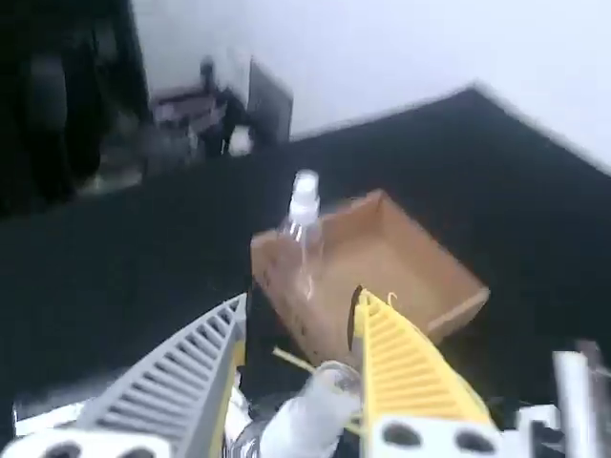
1. Say which is nearer to the lens: the spot at pixel (524, 374) or the white wall near (401, 49).
spot at pixel (524, 374)
2. What distance separates the spot at pixel (185, 202) from the camera (metres)? No need to be exact. Just the number.
0.51
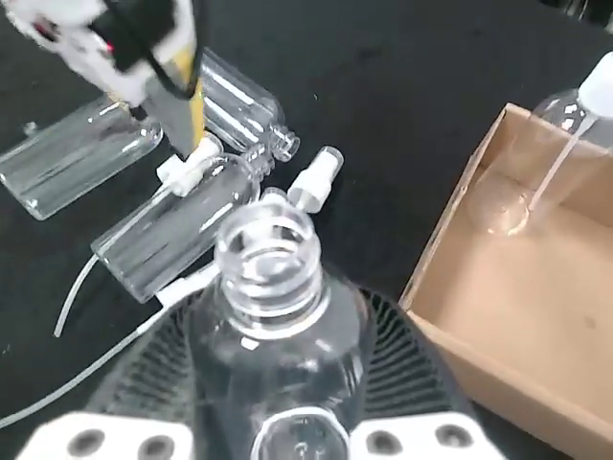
3. Say which is nearer to the lens: the spot at pixel (147, 191) or the spot at pixel (530, 16).
spot at pixel (147, 191)
4. What distance separates the spot at pixel (529, 446) from the camera (metres)? No need to be exact. Just the number.
0.23
